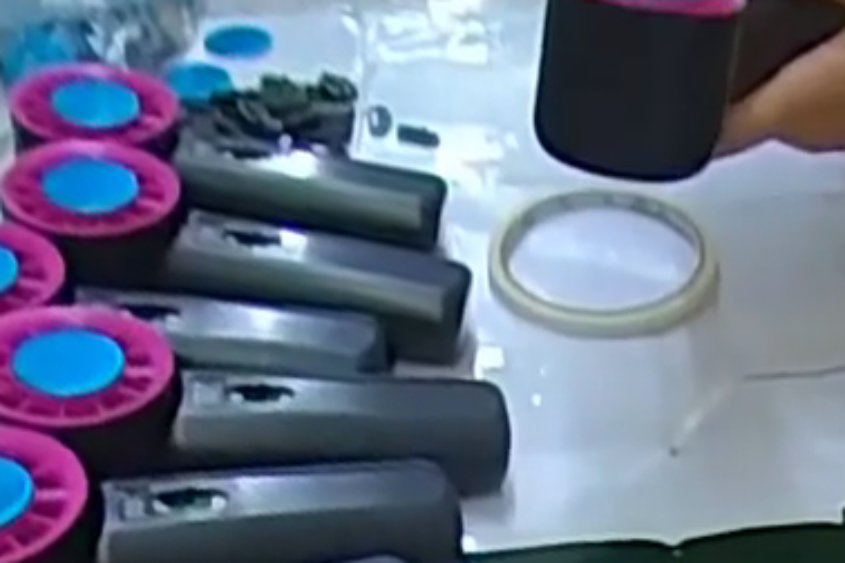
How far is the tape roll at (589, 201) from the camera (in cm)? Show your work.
Edge pixels: (487, 263), (719, 263)
Actual span: about 8.8 cm
Span in pixels = 719 - 487 = 232 px
Focal length: about 1570 px
Depth = focal length * actual span / span in pixels = 1570 * 8.8 / 232 = 59.6 cm
